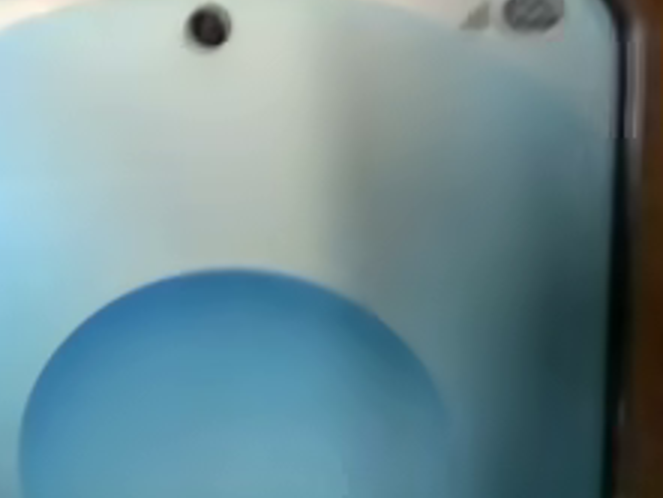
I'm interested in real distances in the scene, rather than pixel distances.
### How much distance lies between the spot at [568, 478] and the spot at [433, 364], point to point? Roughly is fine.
20 mm.

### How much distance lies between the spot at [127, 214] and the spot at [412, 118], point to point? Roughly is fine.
27 mm.

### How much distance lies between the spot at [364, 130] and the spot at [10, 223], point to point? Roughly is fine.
33 mm.

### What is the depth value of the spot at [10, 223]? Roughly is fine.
89 mm.

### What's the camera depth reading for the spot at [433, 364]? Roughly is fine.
93 mm.

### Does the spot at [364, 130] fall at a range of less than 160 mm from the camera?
Yes.

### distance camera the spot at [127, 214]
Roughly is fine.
88 mm.

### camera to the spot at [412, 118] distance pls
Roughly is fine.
87 mm.

